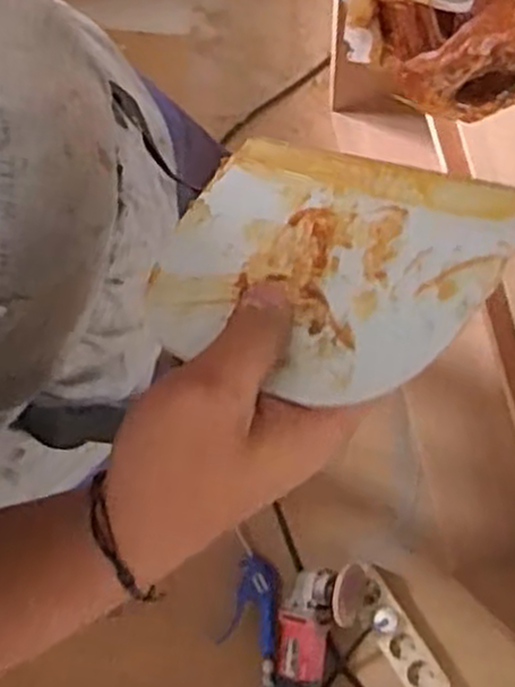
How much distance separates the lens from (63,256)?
1.131 feet

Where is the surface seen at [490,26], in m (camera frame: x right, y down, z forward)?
(0.075, -0.101, 0.253)

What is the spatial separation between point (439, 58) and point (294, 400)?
0.13 meters

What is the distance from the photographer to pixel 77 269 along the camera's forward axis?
35.4cm

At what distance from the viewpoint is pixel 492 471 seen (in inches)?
50.21

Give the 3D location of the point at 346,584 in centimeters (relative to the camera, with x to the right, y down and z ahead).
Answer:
(13.2, 34.5, 123.0)

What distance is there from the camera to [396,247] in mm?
322

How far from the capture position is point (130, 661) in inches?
50.17

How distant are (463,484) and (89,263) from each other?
3.393ft

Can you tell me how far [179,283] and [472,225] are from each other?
0.400ft

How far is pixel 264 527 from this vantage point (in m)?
1.29

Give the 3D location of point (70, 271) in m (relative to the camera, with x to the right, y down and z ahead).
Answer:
(-0.076, -0.031, 0.351)

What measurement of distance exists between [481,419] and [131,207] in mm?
965

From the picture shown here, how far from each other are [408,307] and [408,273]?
0.02 m

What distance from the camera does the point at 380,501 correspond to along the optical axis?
51.07 inches

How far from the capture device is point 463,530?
126.2cm

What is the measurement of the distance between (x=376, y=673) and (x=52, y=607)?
1043 millimetres

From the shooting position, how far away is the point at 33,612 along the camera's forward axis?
309mm
